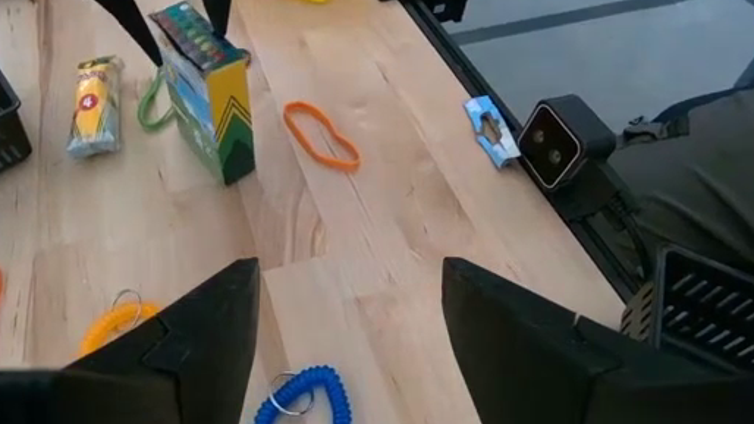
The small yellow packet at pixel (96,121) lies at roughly 13.4 in from the camera.
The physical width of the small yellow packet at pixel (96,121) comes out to 1.2 in.
